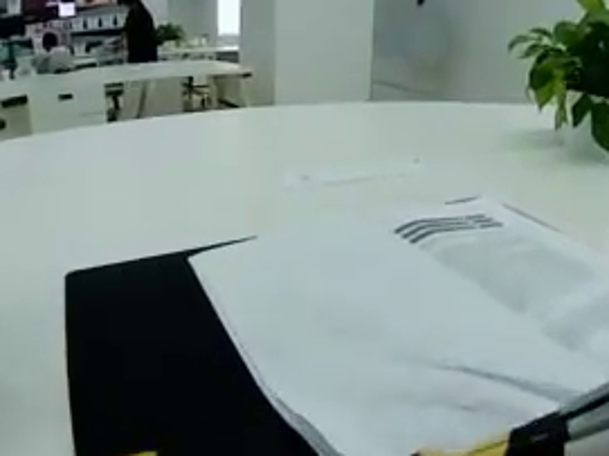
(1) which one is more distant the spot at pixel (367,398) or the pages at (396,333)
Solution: the pages at (396,333)
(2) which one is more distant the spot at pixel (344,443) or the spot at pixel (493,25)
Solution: the spot at pixel (493,25)
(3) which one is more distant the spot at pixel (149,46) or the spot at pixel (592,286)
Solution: the spot at pixel (149,46)
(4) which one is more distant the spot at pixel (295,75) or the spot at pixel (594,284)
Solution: the spot at pixel (295,75)
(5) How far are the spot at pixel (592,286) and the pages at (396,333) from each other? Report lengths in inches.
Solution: 7.6 in
